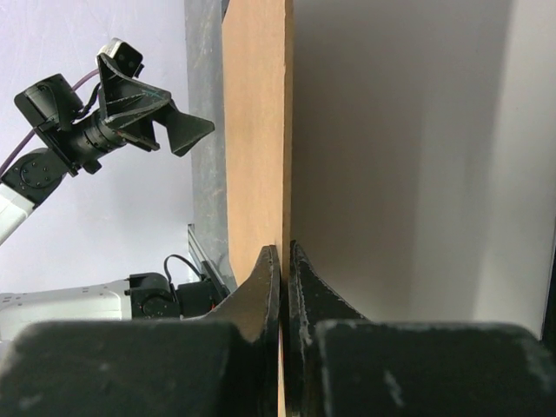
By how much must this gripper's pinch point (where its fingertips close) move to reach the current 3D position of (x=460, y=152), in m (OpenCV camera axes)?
(0.080, -0.043, 0.019)

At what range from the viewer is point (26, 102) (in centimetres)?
49.5

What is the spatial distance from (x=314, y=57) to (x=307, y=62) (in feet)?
0.045

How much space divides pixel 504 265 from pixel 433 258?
0.130ft

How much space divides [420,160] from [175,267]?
0.867 meters

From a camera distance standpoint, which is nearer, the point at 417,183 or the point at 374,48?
the point at 417,183

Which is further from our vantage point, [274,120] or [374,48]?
[374,48]

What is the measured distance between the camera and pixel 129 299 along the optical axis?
0.606 m

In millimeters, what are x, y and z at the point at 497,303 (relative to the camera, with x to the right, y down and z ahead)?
(94, 41, 157)

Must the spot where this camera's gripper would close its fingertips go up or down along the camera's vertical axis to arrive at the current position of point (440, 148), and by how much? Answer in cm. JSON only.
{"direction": "up", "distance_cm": 4.6}

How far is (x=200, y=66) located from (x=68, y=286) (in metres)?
0.604

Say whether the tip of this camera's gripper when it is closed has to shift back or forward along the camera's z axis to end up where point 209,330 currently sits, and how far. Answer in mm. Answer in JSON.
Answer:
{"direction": "back", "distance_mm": 116}

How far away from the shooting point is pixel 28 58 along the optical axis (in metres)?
0.761

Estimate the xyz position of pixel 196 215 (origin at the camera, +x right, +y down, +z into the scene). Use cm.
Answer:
(-17.9, 1.5, 84.0)

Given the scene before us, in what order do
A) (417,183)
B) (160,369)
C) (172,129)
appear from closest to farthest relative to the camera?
(160,369) < (417,183) < (172,129)

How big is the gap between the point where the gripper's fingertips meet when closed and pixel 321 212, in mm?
153

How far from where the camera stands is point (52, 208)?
0.843 meters

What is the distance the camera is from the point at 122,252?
922mm

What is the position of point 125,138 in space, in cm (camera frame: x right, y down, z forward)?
(-19.8, -9.1, 49.4)

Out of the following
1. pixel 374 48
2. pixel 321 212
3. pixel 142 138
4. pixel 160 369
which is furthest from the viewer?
pixel 142 138

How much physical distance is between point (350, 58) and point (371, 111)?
4.3 centimetres

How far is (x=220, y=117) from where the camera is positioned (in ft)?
1.865

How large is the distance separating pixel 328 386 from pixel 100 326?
0.068 ft

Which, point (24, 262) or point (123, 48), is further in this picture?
point (24, 262)

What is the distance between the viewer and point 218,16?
53.6 cm

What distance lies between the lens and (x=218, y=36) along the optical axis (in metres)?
0.537

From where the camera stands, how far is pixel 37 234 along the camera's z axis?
84.3 cm
